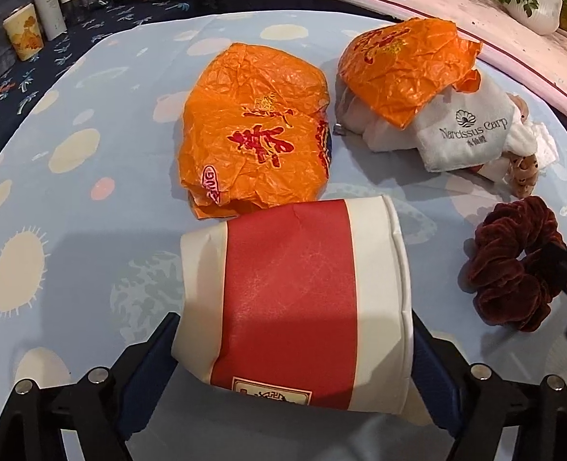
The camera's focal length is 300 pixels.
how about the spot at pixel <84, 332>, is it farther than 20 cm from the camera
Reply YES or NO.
NO
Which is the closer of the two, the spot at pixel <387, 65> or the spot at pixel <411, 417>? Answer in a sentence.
The spot at pixel <411, 417> is nearer.
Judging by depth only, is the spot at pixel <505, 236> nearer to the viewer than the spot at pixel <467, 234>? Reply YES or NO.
YES
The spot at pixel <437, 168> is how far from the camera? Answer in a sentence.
The spot at pixel <437, 168> sits about 13.2 cm away.
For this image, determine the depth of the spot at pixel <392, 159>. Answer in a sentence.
That's 17.6 cm.
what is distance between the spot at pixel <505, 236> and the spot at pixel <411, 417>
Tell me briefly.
Straight line: 9.8 cm.
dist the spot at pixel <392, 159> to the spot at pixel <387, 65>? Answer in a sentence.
I'd say 6.5 cm.
